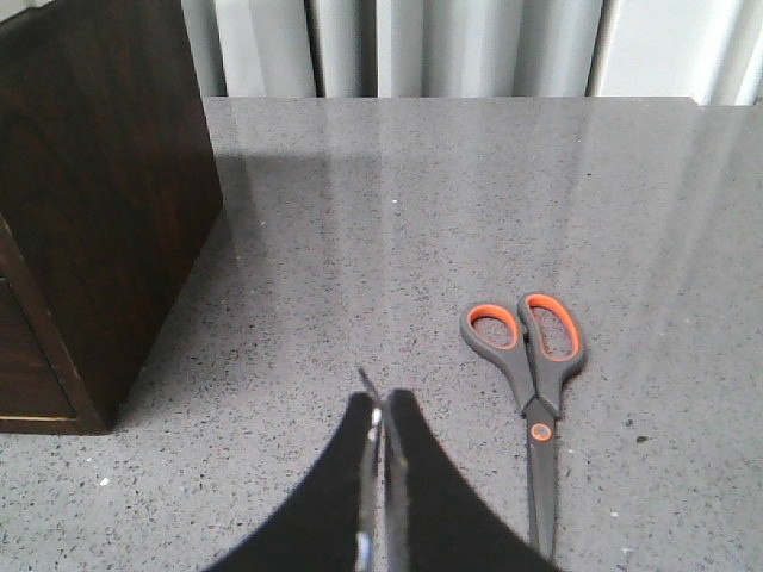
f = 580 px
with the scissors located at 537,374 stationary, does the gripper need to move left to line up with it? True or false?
false
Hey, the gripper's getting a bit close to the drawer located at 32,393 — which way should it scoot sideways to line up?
left
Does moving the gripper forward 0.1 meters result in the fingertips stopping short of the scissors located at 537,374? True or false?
true
